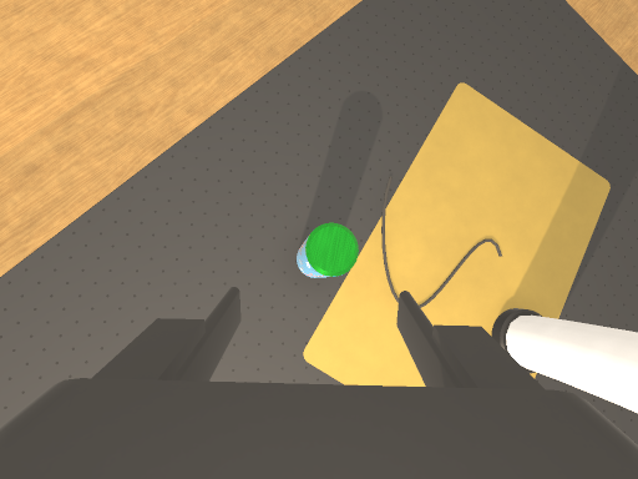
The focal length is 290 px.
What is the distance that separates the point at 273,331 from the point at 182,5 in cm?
134.5

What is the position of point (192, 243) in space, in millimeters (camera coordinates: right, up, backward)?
(-171, -6, -388)

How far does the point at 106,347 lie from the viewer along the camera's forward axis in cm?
35.6

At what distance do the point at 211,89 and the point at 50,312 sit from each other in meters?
0.99

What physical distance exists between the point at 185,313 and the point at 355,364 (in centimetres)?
23.9

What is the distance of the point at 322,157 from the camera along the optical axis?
0.43 m

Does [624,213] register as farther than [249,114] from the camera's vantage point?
Yes

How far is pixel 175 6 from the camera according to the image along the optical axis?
1.11 meters

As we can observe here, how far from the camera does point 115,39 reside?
3.475 ft

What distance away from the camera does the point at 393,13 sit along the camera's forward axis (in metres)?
0.49

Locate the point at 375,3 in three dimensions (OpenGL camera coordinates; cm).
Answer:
(9.6, 39.8, -48.5)

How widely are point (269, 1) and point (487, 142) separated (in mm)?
1170

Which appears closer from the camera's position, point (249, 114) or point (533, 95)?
point (249, 114)

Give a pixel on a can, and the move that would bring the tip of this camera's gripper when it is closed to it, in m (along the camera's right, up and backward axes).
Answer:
[328, 251], offset (0.009, 0.019, -0.146)

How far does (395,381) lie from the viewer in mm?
401

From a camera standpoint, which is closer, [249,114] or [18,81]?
[249,114]

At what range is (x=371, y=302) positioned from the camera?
412 millimetres

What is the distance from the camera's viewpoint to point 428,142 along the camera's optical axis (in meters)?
0.46
